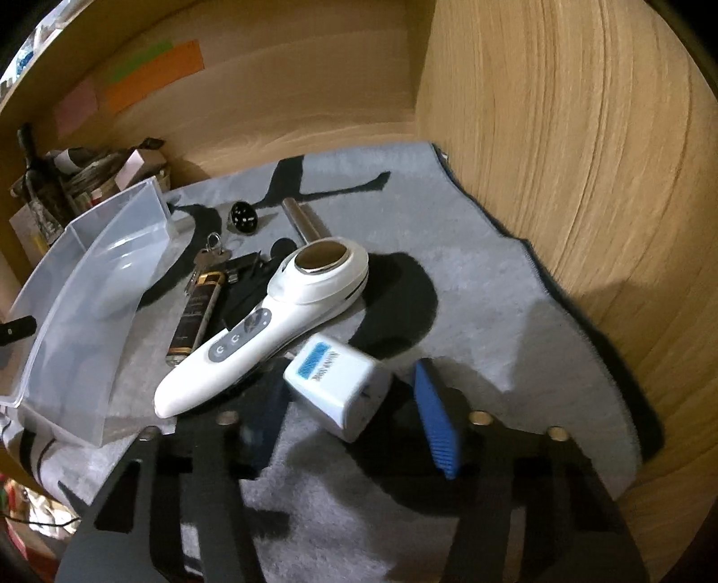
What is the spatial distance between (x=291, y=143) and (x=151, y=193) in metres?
0.24

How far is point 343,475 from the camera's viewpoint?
0.10m

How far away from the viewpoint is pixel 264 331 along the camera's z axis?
0.14 m

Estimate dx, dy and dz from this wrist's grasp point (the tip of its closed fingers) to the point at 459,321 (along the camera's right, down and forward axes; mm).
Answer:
(59, -23, 18)

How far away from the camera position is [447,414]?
0.245 feet

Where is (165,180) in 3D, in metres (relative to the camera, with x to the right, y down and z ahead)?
(-0.303, -0.192, 0.347)

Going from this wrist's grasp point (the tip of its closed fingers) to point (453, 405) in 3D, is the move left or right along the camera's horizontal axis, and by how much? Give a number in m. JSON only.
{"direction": "right", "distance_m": 0.031}

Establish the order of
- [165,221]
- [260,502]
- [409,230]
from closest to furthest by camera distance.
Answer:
[260,502] → [409,230] → [165,221]

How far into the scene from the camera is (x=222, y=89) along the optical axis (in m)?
0.30

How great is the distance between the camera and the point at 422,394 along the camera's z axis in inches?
3.82

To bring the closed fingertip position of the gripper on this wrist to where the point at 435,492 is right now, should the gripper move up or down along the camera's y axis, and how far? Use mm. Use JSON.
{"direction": "down", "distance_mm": 41}

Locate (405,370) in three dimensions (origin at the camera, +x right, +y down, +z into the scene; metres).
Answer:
(0.026, 0.035, 0.131)

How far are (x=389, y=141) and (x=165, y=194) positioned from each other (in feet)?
1.21

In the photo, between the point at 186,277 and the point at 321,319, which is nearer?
the point at 321,319

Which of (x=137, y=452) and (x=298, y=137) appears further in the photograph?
(x=298, y=137)

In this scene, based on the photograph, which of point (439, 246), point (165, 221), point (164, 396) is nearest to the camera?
point (164, 396)

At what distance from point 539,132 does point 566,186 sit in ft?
0.13

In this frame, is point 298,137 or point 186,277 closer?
point 186,277

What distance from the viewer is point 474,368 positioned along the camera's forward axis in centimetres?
12.6

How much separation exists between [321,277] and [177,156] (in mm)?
438

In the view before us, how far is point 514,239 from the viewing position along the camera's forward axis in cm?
16.8

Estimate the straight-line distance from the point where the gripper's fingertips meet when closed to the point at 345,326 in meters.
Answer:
0.03

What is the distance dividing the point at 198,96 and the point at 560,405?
550 millimetres

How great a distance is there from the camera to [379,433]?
11.0 cm

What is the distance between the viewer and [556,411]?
9.8 centimetres

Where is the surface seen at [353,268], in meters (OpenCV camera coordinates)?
(0.001, -0.016, 0.148)

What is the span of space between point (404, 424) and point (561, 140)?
17.2 cm
